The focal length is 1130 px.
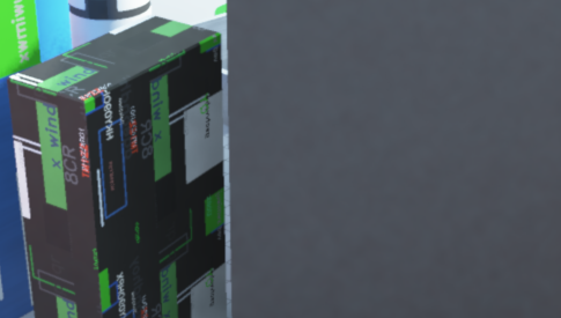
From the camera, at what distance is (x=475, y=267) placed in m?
0.408

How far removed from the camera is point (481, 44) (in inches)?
14.48

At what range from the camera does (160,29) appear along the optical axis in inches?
18.73

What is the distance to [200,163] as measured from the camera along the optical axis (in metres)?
0.487

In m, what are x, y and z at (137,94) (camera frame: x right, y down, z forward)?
(-0.054, -0.025, 0.437)

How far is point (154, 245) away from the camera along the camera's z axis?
474 mm

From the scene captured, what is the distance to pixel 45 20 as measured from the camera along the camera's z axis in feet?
2.439

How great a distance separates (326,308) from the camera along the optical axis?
41.9 centimetres

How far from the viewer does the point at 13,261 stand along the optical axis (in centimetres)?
55.4
